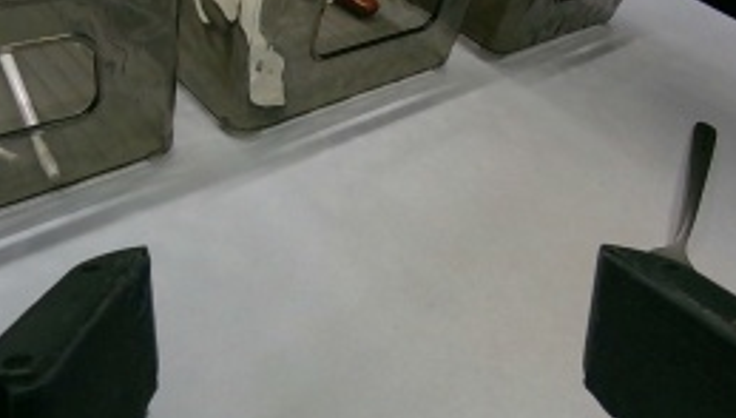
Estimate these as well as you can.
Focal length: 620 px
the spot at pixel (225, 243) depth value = 223 millimetres
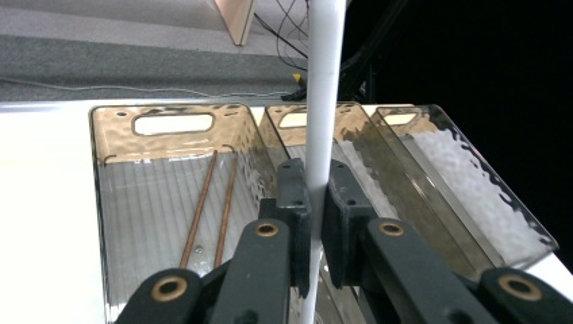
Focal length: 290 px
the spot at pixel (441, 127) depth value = 493 millimetres
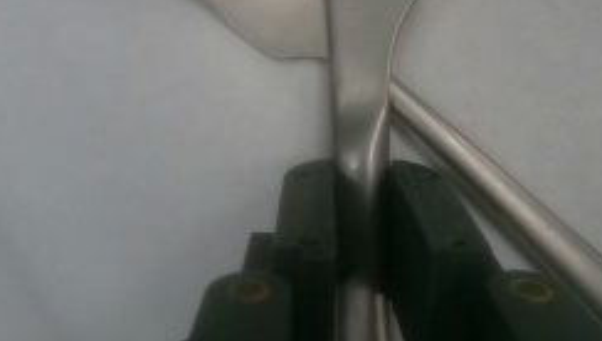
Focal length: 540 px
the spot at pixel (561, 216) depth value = 110 millimetres
